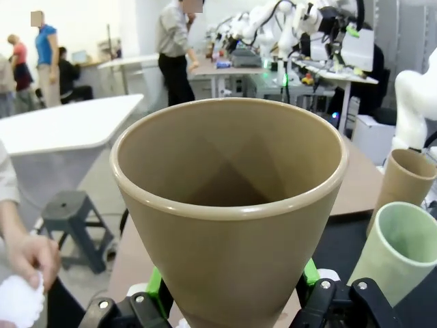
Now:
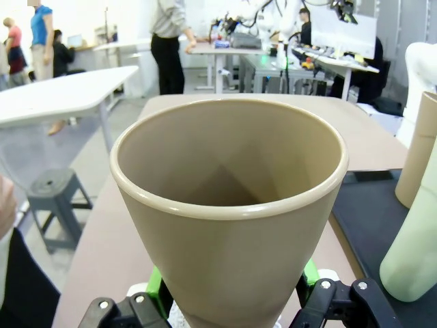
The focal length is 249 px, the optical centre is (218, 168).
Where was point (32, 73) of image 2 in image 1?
[39, 90]
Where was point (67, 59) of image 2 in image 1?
[73, 76]
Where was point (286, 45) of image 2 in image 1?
[286, 62]
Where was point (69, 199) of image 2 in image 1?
[83, 219]
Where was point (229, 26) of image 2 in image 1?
[229, 45]
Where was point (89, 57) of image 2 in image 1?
[95, 72]
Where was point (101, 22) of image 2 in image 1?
[105, 38]
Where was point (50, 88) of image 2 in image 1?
[61, 118]
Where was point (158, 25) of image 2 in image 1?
[163, 45]
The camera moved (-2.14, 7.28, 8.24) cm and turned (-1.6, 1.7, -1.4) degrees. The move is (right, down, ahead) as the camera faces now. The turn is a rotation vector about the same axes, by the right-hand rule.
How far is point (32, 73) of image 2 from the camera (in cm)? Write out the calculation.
Match in image 1: (39, 90)
Lens distortion: too large to triangulate
Estimated depth ≈ 242.7 cm
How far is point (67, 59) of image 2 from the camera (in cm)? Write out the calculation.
Match in image 1: (73, 76)
Lens distortion: too large to triangulate
Estimated depth ≈ 281.4 cm
